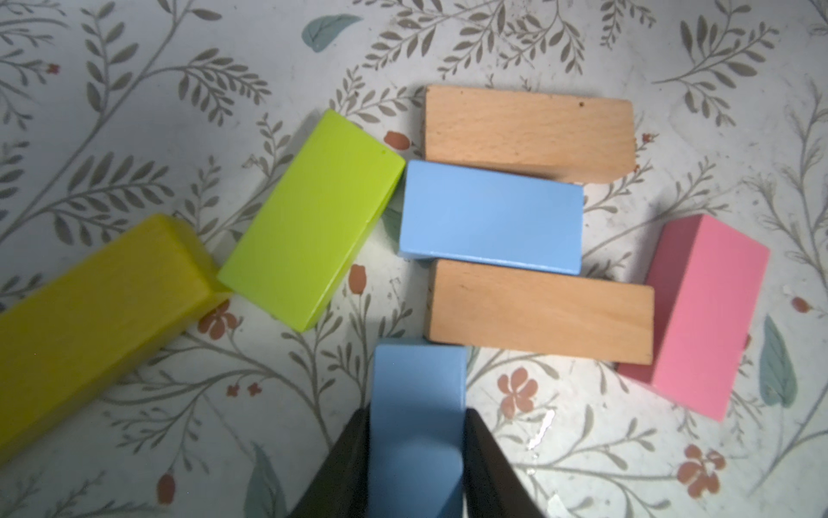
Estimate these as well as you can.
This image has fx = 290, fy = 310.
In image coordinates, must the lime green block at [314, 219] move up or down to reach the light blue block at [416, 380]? down
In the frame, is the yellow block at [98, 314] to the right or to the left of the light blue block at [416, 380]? left
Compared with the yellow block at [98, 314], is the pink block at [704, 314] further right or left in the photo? right
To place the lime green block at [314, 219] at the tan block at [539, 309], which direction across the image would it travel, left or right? right
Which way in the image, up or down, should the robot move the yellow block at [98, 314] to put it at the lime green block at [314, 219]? up
